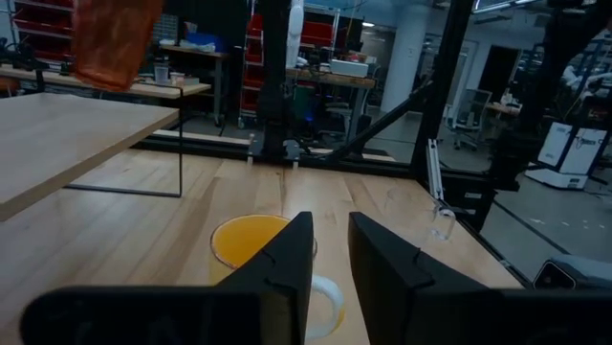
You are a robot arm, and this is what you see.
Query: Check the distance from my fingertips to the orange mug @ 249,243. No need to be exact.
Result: Roughly 20 centimeters.
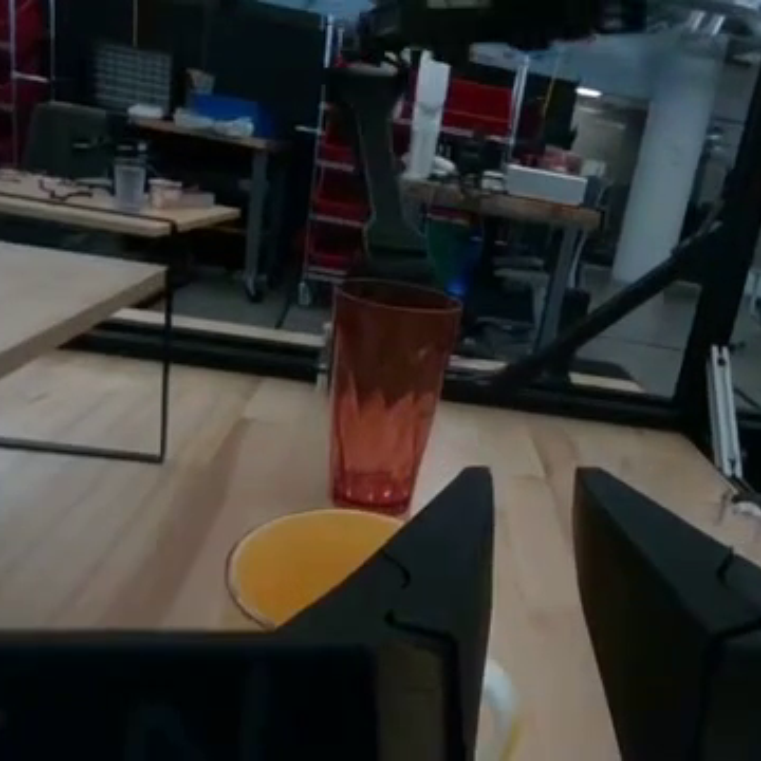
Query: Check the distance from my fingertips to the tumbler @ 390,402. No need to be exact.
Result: Roughly 38 centimeters.
